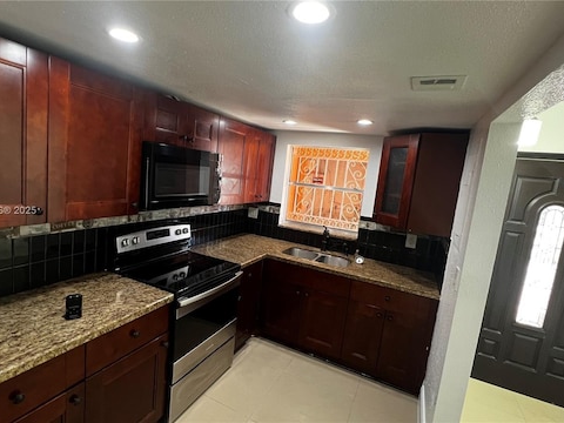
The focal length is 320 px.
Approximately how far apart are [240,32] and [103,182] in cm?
109

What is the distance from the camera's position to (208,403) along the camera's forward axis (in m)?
2.17

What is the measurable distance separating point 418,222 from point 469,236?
2.75ft

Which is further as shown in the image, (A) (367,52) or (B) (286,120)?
(B) (286,120)

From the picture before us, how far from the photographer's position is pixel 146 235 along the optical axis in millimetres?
2239

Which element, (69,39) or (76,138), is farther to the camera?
(76,138)

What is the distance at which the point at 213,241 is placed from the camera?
10.3 ft

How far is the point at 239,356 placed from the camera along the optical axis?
2.75 meters

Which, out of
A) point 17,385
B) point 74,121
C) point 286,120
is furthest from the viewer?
point 286,120

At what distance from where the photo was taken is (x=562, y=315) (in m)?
2.47

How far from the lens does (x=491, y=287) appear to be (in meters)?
2.63

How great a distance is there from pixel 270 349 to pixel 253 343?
18 cm

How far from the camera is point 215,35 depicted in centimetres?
114

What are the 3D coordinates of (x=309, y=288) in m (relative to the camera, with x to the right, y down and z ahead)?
(0.23, 0.67, 2.79)

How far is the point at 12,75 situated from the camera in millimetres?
1217

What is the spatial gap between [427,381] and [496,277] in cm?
97

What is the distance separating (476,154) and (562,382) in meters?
1.96

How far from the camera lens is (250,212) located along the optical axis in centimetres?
369

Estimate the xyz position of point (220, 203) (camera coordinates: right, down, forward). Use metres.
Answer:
(-0.53, -0.06, 2.67)

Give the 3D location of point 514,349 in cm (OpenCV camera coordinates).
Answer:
(182, 109, 265)

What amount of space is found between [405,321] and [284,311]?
1009mm

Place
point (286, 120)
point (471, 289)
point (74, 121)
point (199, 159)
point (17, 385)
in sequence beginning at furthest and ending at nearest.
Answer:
point (286, 120) → point (199, 159) → point (471, 289) → point (74, 121) → point (17, 385)

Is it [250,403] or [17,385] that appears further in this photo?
[250,403]
